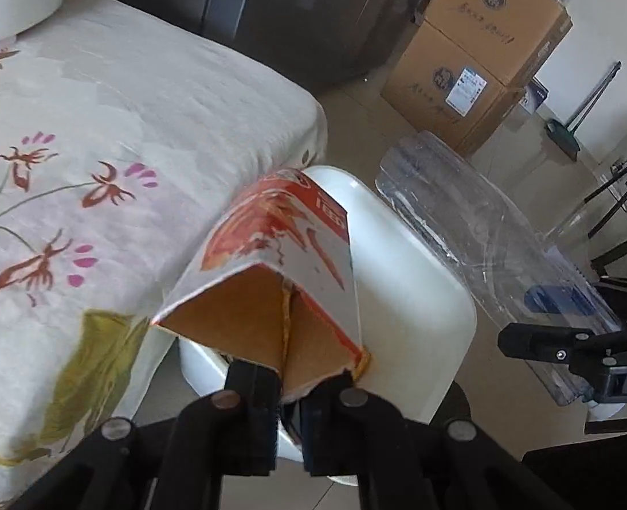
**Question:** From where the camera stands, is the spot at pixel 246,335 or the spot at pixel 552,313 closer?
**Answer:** The spot at pixel 246,335

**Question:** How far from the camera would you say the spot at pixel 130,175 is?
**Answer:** 191 mm

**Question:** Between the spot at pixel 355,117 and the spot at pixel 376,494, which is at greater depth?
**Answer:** The spot at pixel 355,117

